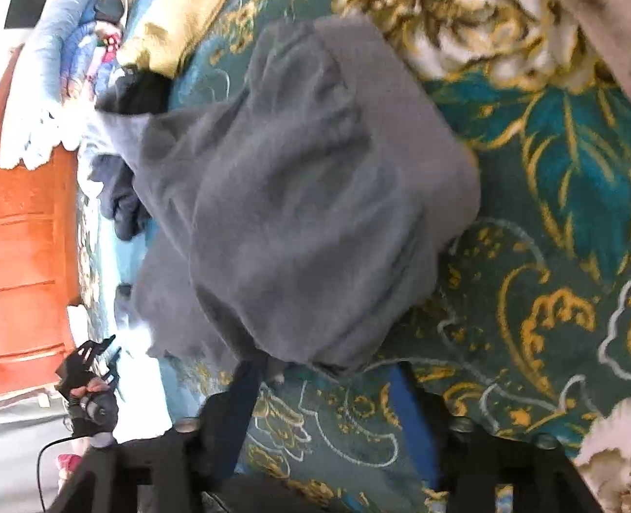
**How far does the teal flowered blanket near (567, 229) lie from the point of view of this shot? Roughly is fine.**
11 cm

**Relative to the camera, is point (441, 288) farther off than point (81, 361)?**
no

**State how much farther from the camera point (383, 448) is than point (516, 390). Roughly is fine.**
5 cm

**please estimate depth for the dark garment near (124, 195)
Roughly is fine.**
35 cm

